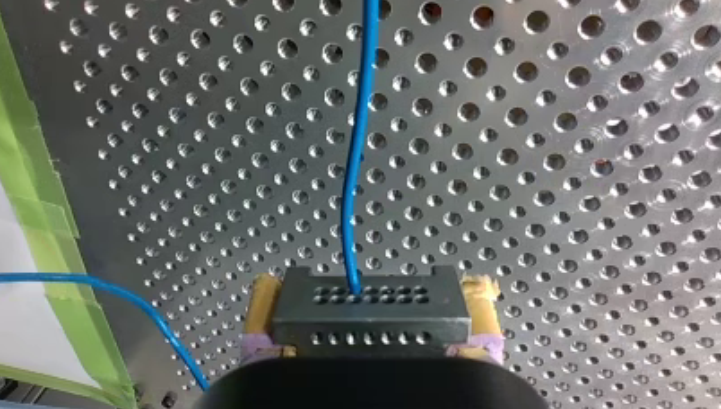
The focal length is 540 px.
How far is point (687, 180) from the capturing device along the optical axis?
9.12 inches

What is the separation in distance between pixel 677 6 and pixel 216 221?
0.24 meters

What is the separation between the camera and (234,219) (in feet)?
1.00

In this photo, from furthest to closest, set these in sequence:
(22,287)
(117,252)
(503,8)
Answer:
(22,287), (117,252), (503,8)

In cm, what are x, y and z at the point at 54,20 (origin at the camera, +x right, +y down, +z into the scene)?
(-14.0, -8.4, 25.2)

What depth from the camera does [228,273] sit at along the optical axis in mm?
338

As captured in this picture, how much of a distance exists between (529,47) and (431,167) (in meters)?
0.07

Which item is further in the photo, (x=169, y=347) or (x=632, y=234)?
(x=169, y=347)

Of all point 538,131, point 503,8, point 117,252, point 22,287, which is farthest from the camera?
point 22,287

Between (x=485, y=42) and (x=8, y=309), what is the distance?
0.41 metres

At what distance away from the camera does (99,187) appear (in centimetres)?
31.3

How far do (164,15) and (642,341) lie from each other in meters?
0.29

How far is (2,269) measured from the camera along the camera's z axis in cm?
39.0

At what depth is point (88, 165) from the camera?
304 millimetres

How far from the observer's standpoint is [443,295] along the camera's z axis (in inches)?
4.31

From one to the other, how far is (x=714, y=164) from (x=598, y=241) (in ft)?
0.20

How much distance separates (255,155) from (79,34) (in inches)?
3.76

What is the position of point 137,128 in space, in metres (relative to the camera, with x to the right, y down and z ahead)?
(-0.114, -0.039, 0.280)

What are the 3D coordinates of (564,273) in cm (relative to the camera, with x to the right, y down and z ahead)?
(10.5, 3.6, 27.8)

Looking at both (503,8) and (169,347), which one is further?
(169,347)

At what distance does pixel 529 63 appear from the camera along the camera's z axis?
0.716ft

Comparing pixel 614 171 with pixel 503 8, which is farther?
pixel 614 171

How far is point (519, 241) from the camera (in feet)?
0.89
